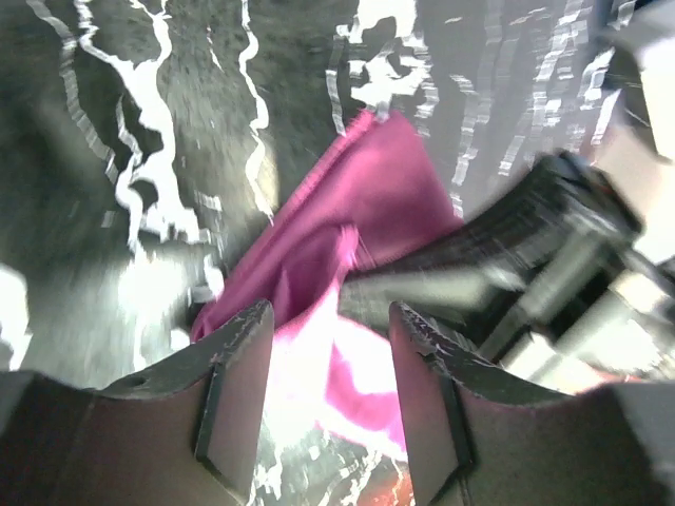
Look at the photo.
From the viewpoint of this photo, pixel (633, 75) is 13.3 cm away.
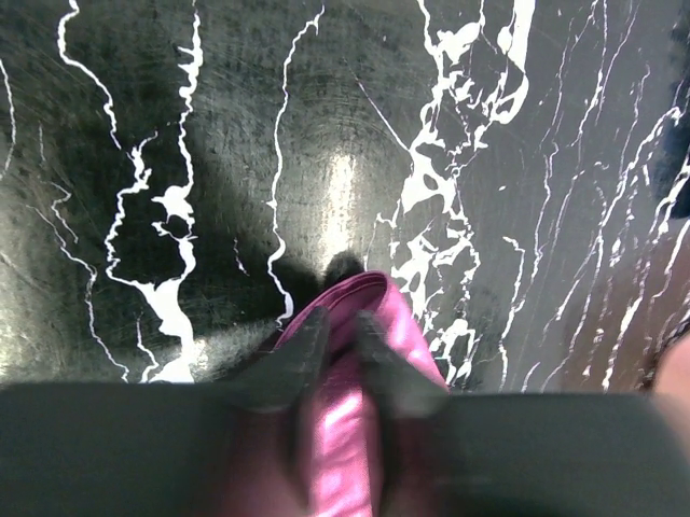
From the viewpoint of this photo, pixel (561, 236) is 22.5 cm away.
